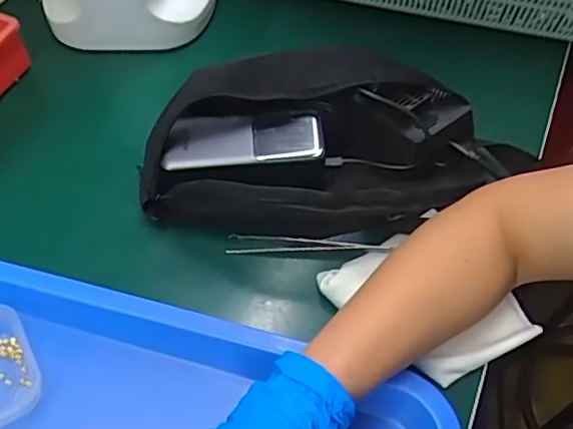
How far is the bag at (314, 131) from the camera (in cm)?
48.9
